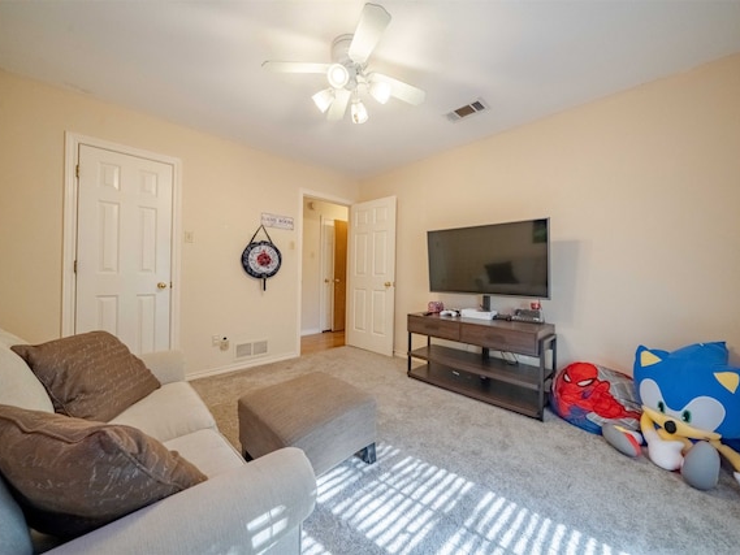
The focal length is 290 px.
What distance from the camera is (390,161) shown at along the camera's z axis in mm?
3552

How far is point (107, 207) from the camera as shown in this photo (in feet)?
7.97

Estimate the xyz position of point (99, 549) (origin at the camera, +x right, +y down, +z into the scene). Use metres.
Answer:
(-0.49, 0.50, 0.54)

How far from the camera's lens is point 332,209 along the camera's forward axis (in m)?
5.28

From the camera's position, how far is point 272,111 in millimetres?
2457

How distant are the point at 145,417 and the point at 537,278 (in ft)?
8.49

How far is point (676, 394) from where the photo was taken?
159 cm

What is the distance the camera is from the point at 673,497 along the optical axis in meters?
1.34

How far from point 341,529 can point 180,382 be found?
1170 millimetres

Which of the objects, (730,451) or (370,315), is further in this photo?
(370,315)

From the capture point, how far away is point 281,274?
3471mm

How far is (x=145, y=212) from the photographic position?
2594 millimetres

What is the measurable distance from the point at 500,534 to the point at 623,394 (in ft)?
4.77

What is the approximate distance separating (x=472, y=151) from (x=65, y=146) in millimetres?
3479

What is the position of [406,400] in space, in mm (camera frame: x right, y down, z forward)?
(299, 1003, 2358)

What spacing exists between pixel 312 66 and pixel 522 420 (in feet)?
8.72

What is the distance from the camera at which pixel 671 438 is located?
159cm

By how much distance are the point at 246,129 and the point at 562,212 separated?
116 inches

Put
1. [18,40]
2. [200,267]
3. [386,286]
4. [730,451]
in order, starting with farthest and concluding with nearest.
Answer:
[386,286] → [200,267] → [18,40] → [730,451]

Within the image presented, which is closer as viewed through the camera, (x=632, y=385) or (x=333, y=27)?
(x=333, y=27)

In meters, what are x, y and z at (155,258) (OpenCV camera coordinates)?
(-1.92, -0.18, 2.65)

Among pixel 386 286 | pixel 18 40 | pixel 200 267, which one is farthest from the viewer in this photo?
pixel 386 286
